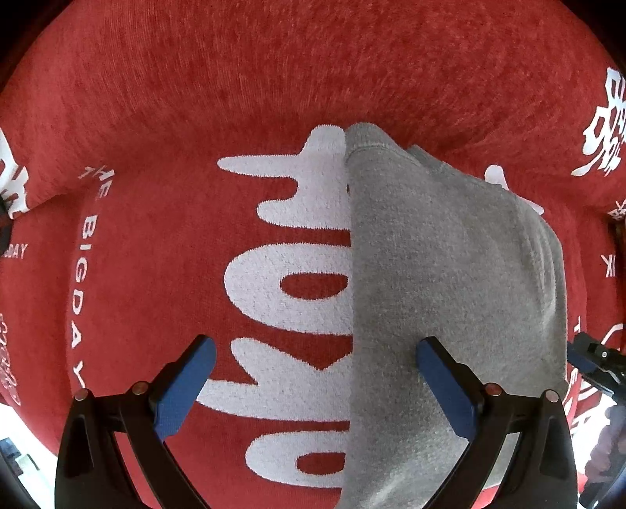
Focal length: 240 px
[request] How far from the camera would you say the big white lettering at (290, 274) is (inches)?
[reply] 7.0 in.
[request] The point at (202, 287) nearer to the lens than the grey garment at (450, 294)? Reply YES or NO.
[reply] NO
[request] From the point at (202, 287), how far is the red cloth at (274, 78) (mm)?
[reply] Looks like 161 mm.
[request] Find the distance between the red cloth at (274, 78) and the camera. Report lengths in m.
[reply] The depth is 0.126 m.
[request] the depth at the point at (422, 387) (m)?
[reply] Approximately 0.106 m.
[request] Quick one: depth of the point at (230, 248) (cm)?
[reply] Its depth is about 18.2 cm.
